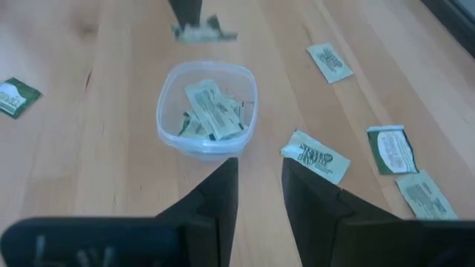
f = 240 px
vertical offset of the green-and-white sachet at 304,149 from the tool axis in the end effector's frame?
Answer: 1.8 inches down
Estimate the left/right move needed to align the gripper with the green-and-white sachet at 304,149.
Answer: 2.3 inches to the right
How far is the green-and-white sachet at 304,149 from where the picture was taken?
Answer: About 9.5 inches
